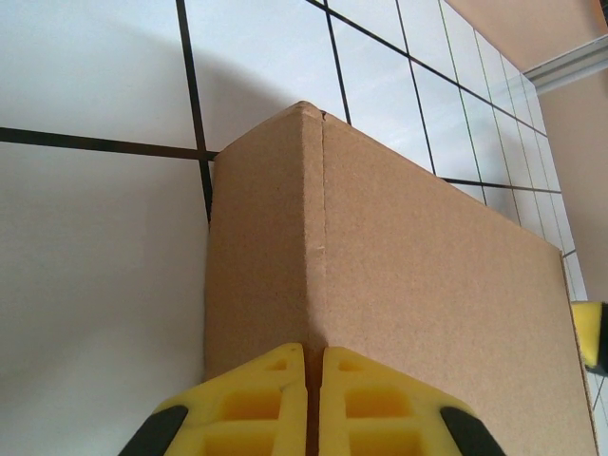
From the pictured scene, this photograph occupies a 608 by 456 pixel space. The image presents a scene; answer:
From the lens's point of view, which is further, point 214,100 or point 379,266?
point 214,100

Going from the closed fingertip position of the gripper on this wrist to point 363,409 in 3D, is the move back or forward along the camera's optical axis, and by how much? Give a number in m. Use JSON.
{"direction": "back", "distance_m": 0.021}

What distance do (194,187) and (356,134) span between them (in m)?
0.06

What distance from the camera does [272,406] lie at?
71mm

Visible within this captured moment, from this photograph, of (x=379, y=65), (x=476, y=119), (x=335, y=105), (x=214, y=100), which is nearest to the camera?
(x=214, y=100)

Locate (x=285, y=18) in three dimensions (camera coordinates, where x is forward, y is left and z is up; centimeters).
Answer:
(19.3, 0.9, 10.9)

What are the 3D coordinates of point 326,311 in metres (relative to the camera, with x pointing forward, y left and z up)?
(0.102, -0.007, -0.022)

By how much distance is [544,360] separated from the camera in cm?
22.2

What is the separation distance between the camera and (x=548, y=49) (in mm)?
628

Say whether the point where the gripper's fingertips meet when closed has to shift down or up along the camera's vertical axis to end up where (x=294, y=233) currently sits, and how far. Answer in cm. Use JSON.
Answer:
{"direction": "up", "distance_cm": 3.3}

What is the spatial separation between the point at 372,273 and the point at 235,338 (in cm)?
4.8

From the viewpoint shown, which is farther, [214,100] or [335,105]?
[335,105]

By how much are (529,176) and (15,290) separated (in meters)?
0.56

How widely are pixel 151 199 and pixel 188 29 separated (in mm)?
74

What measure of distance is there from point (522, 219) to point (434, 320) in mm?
358

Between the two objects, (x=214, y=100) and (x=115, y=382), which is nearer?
(x=115, y=382)

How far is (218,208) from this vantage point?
13.4cm

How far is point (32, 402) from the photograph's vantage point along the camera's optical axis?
9.3 centimetres

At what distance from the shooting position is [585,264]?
67.3 centimetres

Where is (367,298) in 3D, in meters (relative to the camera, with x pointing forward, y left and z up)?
(0.116, -0.020, -0.021)

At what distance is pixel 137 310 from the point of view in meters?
0.11

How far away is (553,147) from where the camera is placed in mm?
702

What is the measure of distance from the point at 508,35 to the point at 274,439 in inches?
26.30

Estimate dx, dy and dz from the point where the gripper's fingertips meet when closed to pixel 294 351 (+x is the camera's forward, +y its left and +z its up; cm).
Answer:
(-0.6, 0.3, 0.6)

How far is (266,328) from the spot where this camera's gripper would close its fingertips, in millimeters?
19

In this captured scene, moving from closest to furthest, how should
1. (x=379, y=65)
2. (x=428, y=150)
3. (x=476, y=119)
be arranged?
1. (x=379, y=65)
2. (x=428, y=150)
3. (x=476, y=119)

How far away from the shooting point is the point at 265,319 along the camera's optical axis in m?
0.11
